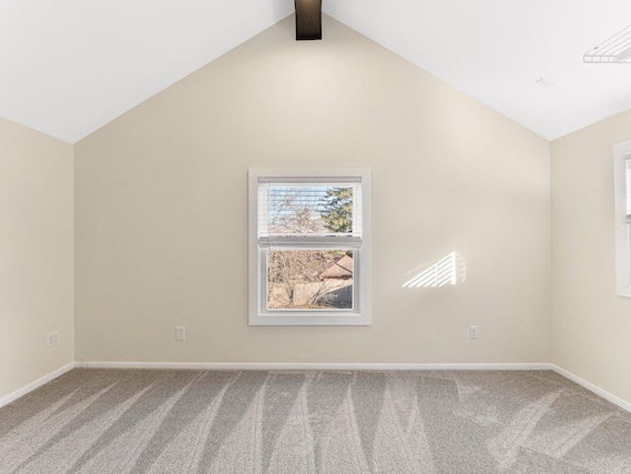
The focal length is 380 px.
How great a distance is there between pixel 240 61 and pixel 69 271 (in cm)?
257

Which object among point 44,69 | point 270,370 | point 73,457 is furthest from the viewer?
point 270,370

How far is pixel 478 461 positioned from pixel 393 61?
3.31m

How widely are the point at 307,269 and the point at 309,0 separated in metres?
2.38

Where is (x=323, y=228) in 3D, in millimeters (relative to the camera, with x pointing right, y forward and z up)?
(74, 3705, 86)

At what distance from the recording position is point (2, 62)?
244cm

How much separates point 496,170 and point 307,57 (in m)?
2.11

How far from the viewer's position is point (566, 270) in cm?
346

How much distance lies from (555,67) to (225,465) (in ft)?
11.3

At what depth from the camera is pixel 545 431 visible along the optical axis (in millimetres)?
2499

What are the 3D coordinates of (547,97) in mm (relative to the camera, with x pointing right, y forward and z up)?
(1899, 3127, 1145)

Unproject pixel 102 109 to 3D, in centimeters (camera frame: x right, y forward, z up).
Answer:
(-192, 343, 115)

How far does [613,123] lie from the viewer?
2.92m

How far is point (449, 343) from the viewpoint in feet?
11.9

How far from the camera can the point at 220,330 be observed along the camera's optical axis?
3.64 metres

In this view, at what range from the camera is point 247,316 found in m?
3.63

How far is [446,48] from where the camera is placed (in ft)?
10.5

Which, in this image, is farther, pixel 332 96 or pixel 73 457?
pixel 332 96

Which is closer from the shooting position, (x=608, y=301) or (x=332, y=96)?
(x=608, y=301)

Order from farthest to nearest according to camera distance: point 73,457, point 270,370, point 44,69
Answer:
point 270,370 → point 44,69 → point 73,457

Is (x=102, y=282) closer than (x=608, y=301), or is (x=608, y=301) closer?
(x=608, y=301)

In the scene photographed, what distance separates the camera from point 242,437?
2.41 m

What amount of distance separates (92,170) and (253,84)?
1.75 meters
